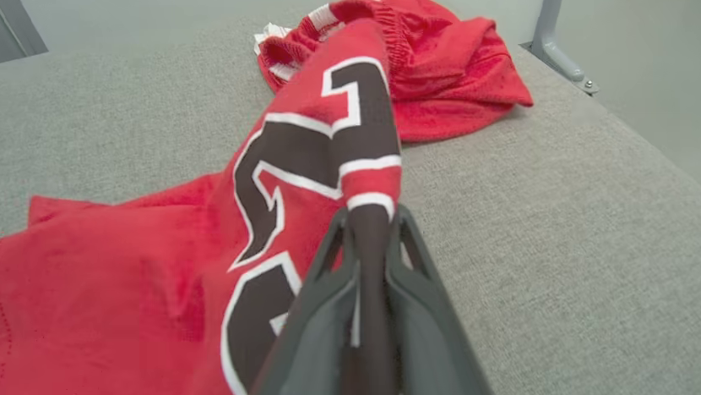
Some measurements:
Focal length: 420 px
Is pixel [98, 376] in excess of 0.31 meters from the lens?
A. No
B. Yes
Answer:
A. No
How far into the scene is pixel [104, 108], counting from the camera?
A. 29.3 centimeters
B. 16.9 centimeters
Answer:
A. 29.3 centimeters
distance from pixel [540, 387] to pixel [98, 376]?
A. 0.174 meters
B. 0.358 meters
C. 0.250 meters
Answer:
A. 0.174 meters
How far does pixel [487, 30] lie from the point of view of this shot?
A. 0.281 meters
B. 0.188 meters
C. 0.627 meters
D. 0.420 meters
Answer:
A. 0.281 meters
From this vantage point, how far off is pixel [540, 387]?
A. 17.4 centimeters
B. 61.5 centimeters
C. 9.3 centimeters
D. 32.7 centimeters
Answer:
A. 17.4 centimeters
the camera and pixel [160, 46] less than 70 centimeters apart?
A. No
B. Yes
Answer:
B. Yes
